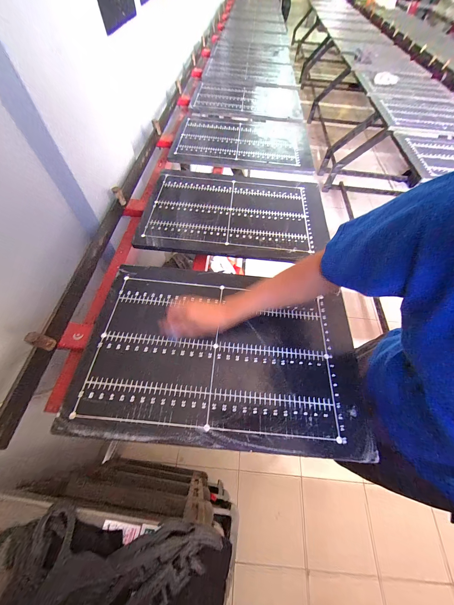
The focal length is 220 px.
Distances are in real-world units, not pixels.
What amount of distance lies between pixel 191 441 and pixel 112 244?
2.175 feet

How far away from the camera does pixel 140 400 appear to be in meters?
0.42

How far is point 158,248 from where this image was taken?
0.64m

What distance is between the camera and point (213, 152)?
0.93 metres

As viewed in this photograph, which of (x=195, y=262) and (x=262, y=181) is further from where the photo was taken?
(x=262, y=181)

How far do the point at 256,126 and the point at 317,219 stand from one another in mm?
714

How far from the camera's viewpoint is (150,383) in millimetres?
439

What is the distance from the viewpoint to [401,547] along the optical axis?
3.457 feet

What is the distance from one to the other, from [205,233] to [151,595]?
2.382 feet

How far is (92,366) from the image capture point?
0.45 meters

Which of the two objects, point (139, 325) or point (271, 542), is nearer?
point (139, 325)

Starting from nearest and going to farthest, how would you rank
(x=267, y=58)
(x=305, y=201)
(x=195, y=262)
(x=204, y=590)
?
(x=204, y=590) → (x=195, y=262) → (x=305, y=201) → (x=267, y=58)

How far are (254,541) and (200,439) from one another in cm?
107.7

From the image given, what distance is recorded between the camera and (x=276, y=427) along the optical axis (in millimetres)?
413

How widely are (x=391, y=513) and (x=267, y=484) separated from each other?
2.124ft

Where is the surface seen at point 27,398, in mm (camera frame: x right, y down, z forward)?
(-389, 188, 422)

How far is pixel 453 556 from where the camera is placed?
3.398ft

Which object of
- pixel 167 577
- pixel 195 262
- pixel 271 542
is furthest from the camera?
pixel 271 542

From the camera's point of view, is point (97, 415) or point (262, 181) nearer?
point (97, 415)

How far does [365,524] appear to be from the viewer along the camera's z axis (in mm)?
1105

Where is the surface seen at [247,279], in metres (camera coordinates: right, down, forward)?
(0.055, -0.063, 0.592)

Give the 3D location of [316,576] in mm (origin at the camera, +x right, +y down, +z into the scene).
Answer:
(400, 1219, 962)

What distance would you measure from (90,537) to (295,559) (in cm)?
116.0
